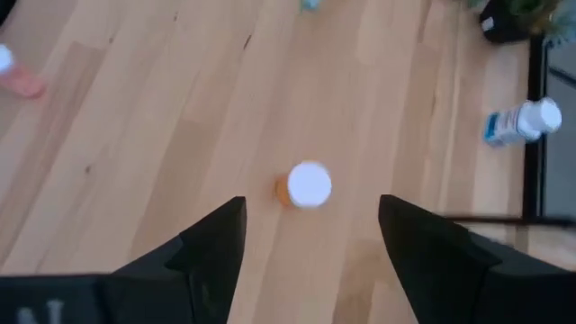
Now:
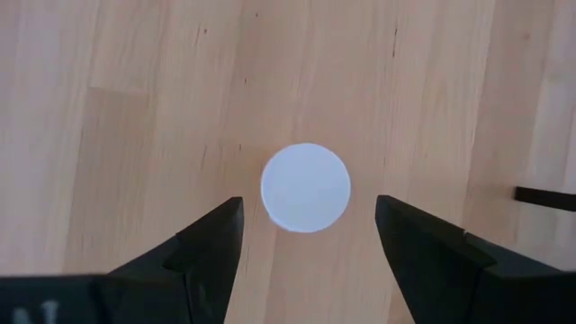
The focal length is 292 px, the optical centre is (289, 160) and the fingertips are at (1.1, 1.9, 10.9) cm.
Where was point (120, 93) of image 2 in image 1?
[199, 121]
